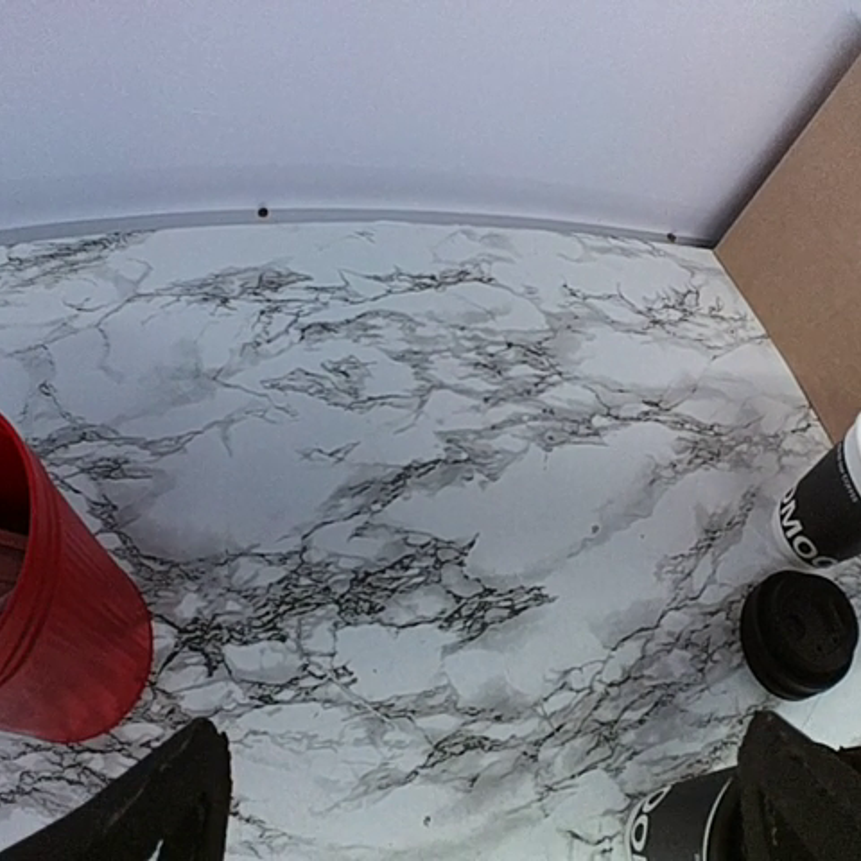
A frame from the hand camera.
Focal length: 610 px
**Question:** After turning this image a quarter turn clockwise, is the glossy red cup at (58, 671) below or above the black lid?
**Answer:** above

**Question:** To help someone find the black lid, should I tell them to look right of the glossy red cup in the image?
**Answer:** yes

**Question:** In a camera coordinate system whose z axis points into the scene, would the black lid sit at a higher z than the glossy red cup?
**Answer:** yes

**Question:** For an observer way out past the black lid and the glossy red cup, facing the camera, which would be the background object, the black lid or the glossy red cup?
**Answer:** the glossy red cup

